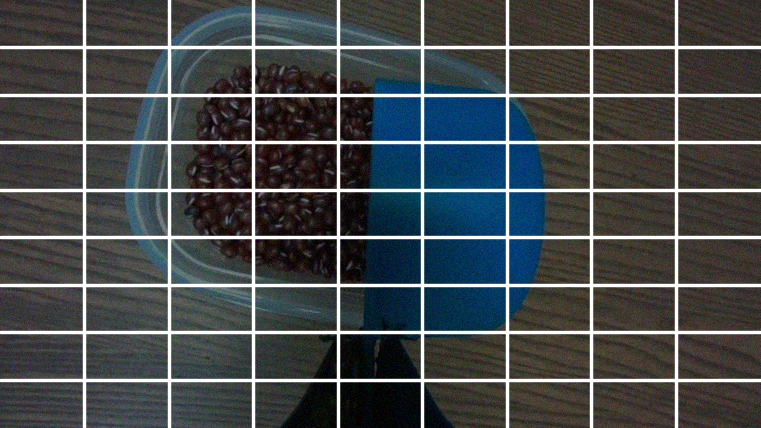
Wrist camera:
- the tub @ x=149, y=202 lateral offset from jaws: Left: 84 millimetres.
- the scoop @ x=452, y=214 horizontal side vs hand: Right.
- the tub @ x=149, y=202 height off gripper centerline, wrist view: Up: 15 millimetres.
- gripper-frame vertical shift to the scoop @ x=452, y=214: Up: 21 millimetres.
